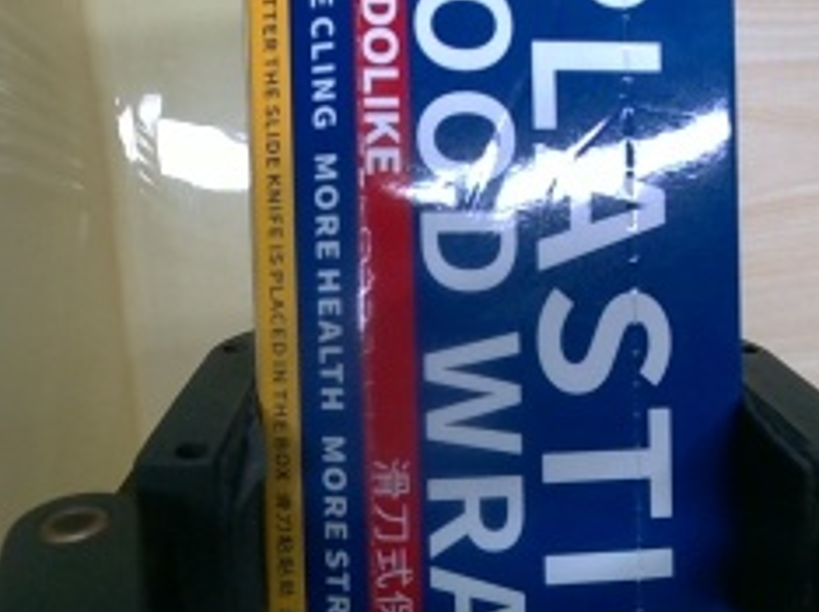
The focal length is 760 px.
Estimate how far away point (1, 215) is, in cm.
19.7
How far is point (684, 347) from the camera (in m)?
0.084
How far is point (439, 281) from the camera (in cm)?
8.2
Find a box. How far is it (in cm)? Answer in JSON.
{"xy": [495, 64], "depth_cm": 8.2}
